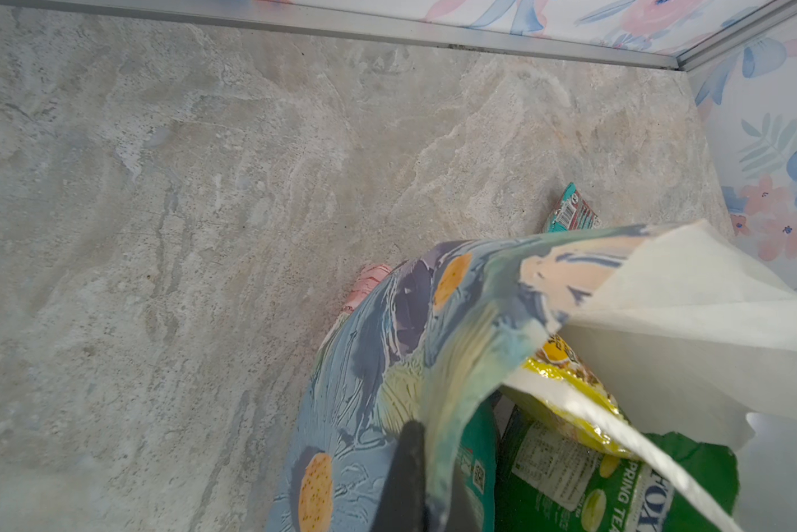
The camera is 31 cm above the counter.
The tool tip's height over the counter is 22 cm.
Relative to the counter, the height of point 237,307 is 0 cm.
